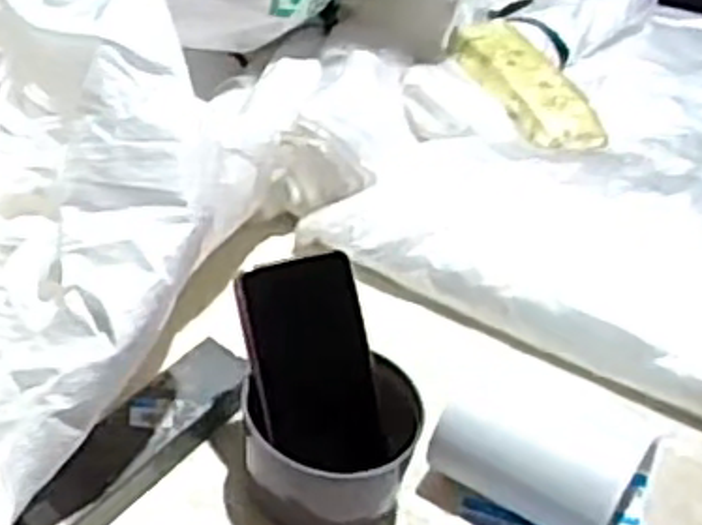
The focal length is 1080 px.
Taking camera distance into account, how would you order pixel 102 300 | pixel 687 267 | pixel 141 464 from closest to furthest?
pixel 102 300 < pixel 141 464 < pixel 687 267

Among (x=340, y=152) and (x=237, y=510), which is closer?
(x=237, y=510)

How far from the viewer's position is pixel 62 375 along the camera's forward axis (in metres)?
0.589

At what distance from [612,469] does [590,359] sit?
0.472ft

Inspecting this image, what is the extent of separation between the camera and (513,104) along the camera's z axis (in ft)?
3.161

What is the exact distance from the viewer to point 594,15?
1102mm

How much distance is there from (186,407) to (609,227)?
369 mm

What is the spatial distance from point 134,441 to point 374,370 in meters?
0.160

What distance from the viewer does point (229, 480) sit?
27.67 inches

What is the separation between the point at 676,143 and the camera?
95.1 cm

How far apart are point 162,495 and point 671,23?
0.766 m

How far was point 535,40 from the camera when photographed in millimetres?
1067

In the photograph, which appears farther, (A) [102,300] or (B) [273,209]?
(B) [273,209]

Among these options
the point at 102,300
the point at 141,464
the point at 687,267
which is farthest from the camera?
the point at 687,267

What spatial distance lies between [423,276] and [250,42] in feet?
0.890

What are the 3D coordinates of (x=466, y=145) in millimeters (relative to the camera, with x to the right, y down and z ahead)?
(93, -98, 926)

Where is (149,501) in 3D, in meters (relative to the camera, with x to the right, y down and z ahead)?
(-0.129, 0.154, 0.680)

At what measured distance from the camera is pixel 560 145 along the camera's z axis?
0.933 m

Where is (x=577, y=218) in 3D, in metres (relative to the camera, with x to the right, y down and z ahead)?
(0.173, -0.034, 0.886)

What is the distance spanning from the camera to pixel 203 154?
2.488ft

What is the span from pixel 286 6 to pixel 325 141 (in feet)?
0.459

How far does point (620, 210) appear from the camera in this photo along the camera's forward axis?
2.888 feet
